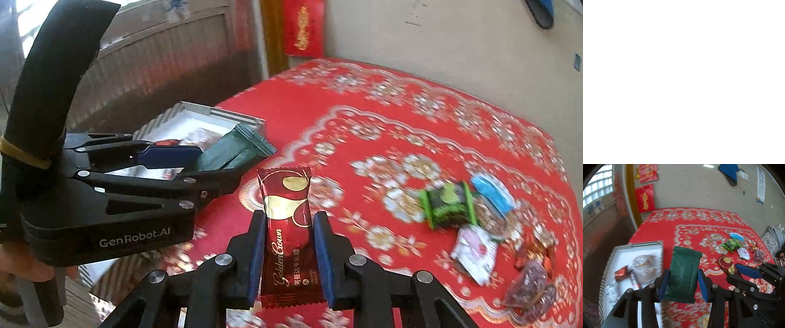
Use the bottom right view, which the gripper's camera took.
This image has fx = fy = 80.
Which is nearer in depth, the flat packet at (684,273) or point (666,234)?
The flat packet at (684,273)
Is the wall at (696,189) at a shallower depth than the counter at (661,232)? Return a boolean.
False
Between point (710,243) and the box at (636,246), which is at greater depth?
Point (710,243)
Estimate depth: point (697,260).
About 129 millimeters
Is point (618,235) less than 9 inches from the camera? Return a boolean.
False
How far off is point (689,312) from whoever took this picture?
About 145 millimeters
